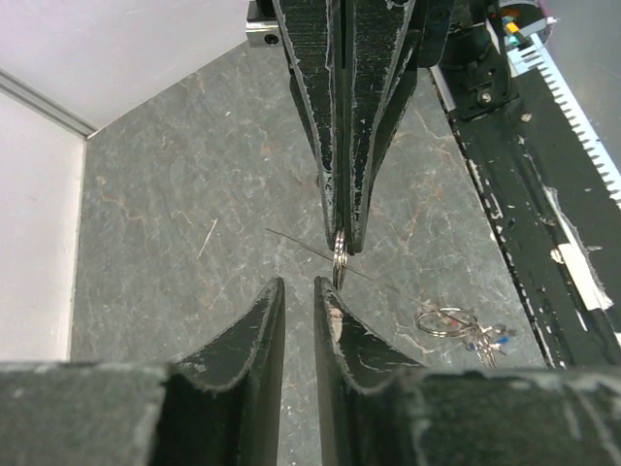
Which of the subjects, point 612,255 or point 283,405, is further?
point 283,405

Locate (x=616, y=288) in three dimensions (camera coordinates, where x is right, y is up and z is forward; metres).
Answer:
(0.289, -0.053, 0.397)

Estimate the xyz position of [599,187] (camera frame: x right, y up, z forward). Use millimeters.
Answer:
(296, 46, 432)

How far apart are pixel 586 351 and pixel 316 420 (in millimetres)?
288

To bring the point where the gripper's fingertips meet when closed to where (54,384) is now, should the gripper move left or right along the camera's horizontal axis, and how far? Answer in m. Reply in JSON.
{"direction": "left", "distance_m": 0.016}

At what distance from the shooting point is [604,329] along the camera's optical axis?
1.287 feet

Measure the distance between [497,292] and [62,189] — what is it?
832 mm

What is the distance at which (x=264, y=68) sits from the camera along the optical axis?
2.405ft

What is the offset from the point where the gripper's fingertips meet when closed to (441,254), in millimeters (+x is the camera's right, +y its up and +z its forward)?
(155, -6, 337)

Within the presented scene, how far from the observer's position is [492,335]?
43.4cm

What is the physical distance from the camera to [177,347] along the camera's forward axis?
0.61 meters

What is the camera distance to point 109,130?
2.931 feet

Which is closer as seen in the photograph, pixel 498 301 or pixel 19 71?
pixel 498 301

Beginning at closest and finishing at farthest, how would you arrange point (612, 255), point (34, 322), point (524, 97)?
1. point (612, 255)
2. point (524, 97)
3. point (34, 322)

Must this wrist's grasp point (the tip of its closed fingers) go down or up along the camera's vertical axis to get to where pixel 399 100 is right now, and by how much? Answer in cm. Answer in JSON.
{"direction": "up", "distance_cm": 7.0}

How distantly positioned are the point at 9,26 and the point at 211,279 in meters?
0.58

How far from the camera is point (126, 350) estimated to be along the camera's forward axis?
2.157 feet

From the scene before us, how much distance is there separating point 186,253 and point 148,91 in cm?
43.1

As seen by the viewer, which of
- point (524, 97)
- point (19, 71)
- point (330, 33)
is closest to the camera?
point (330, 33)

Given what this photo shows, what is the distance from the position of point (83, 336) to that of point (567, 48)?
829 mm

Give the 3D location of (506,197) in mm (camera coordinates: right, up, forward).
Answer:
(220, 40, 474)

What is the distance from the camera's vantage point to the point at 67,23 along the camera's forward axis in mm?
735

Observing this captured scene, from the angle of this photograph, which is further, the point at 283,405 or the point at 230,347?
the point at 283,405

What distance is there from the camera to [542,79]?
1.628 ft

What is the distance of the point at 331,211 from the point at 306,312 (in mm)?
418

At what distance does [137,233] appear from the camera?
0.74 m

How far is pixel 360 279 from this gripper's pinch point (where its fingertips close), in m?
0.38
